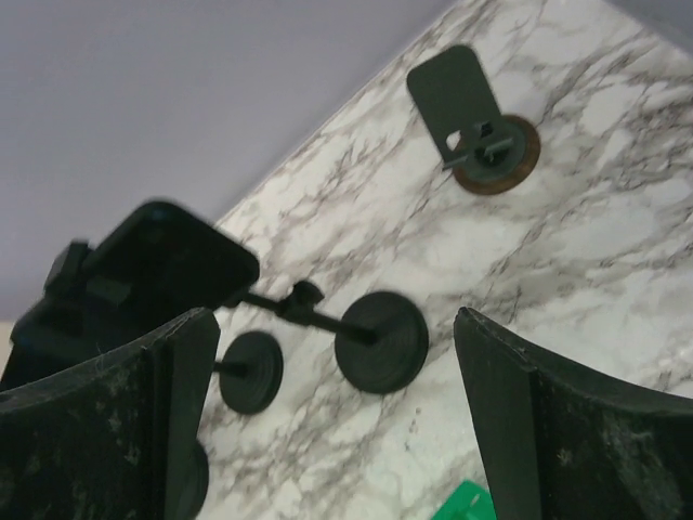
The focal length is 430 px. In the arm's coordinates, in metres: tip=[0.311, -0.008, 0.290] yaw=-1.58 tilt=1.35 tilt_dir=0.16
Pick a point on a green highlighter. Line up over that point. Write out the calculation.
Green highlighter: at (470, 503)
Spot straight below the gripper: (546, 396)
Gap right in the image ≈ -0.060 m
Gap up in the image ≈ -0.079 m
Image right, in the arm's axes = (cos(yaw), sin(yaw)) = (cos(-1.58), sin(-1.58)) = (-0.009, -1.000)
Image up, in the arm's axes = (-sin(yaw), cos(yaw)) = (1.000, -0.009)
Move = gap right * image right + gap up * image up = -0.060 * (-0.009, -1.000) + (-0.079) * (1.000, -0.009) = (-0.078, 0.061) m
Target = tip + move = (0.311, -0.008) + (-0.078, 0.061) = (0.233, 0.053) m
Distance to move = sqrt((-0.078)^2 + 0.061^2) = 0.099 m
Lined up to begin with (within 0.02 m)? 0.099 >= 0.02, so no
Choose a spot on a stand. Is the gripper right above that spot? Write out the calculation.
Stand: at (487, 145)
Spot straight below the gripper: (546, 396)
Gap right in the image ≈ 0.006 m (as if seen from straight overhead; perspective puts the point's pixel left of the landing spot)
Gap up in the image ≈ 0.218 m
Image right, in the arm's axes = (cos(yaw), sin(yaw)) = (cos(-1.58), sin(-1.58)) = (-0.009, -1.000)
Image up, in the arm's axes = (-sin(yaw), cos(yaw)) = (1.000, -0.009)
Move = gap right * image right + gap up * image up = 0.006 * (-0.009, -1.000) + 0.218 * (1.000, -0.009) = (0.218, -0.008) m
Target = tip + move = (0.311, -0.008) + (0.218, -0.008) = (0.529, -0.016) m
Distance to move = sqrt(0.218^2 + (-0.008)^2) = 0.218 m
Lined up (within 0.02 m)? 0.218 >= 0.02, so no
